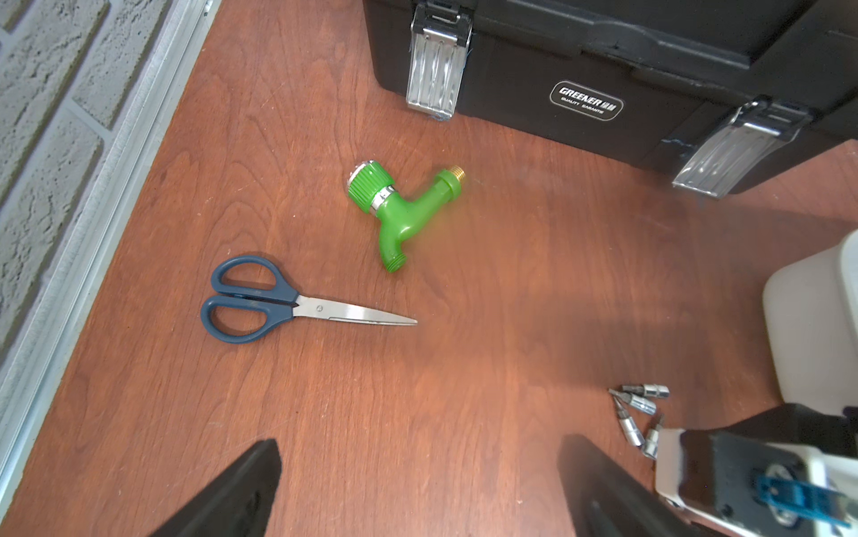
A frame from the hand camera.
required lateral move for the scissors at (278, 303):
left
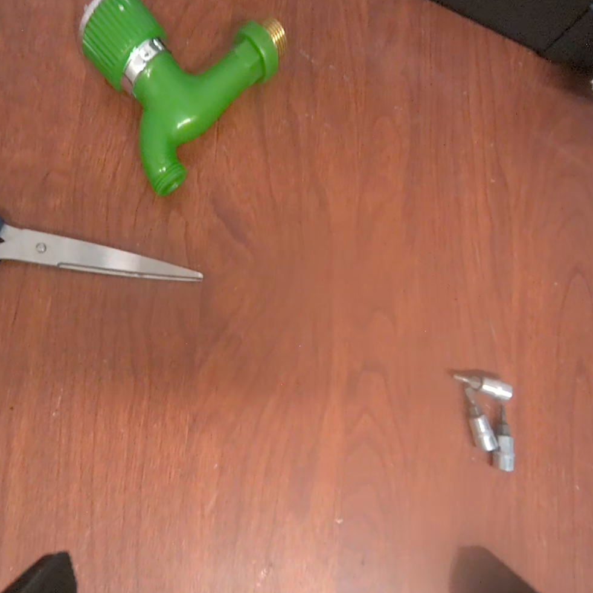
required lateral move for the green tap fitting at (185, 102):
left
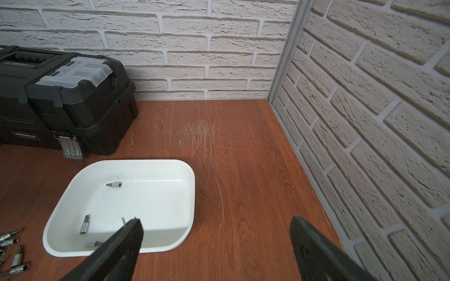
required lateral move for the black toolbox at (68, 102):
left
